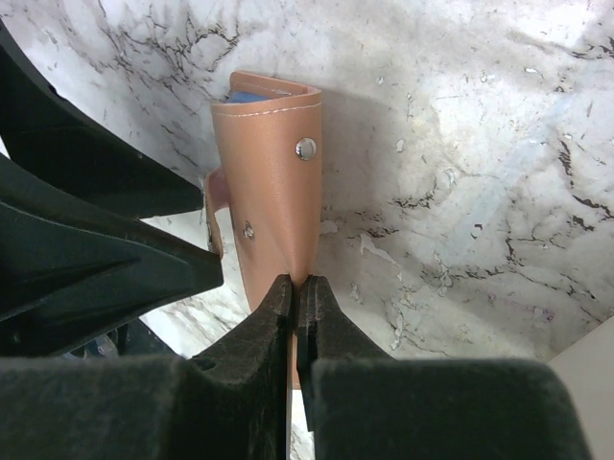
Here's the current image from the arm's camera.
farther object (the surface at (425, 54) | the surface at (470, 348)): surface at (470, 348)
the surface at (88, 26) depth (inches): 9
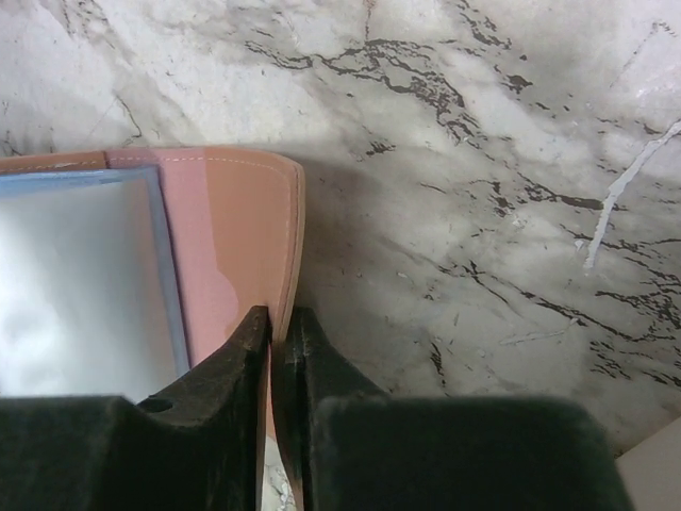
farther object (the surface at (251, 193) | the surface at (552, 23)): surface at (251, 193)
the surface at (397, 83) depth (inches): 5
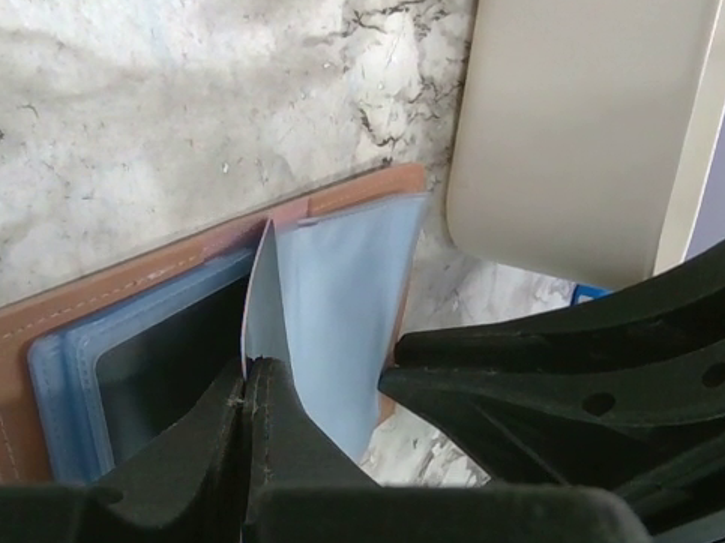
farther object (the surface at (470, 134) | the surface at (54, 443)): surface at (470, 134)
the surface at (144, 45) depth (inches): 5
